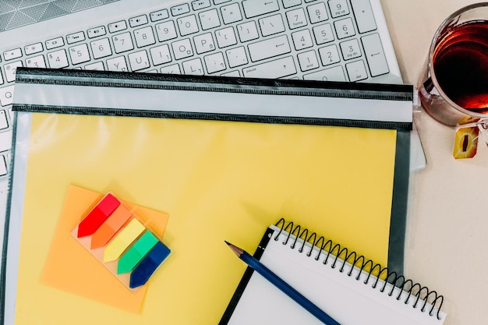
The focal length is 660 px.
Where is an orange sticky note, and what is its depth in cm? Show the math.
Position in the image: (83, 263)
Endpoints: (68, 187), (106, 304)
Size in pixels = sqrt((106 - 68)**2 + (304 - 187)**2) = 123 px
Physical size ~ 9.2 cm
Depth = focal length * physical size / size in pixels = 660 * 9.2 / 123 = 49.4 cm
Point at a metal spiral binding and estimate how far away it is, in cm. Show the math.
Position in the image: (361, 265)
Endpoints: (277, 224), (440, 305)
Size in pixels = sqrt((440 - 277)**2 + (305 - 224)**2) = 182 px
Physical size ~ 13.7 cm
Depth = focal length * physical size / size in pixels = 660 * 13.7 / 182 = 49.7 cm
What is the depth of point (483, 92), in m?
0.496
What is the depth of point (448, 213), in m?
0.505
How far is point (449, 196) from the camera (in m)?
0.506
